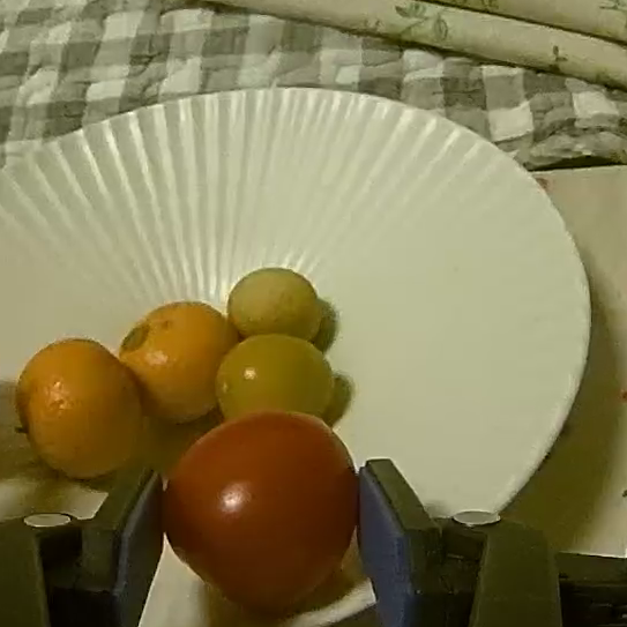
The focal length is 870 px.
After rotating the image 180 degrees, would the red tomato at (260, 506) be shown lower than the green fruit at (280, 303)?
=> No.
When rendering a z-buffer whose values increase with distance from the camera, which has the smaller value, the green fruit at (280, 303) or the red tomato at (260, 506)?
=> The red tomato.
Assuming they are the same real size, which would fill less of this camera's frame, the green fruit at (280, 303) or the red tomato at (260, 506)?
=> The green fruit.
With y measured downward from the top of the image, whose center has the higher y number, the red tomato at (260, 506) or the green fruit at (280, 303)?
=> The red tomato.
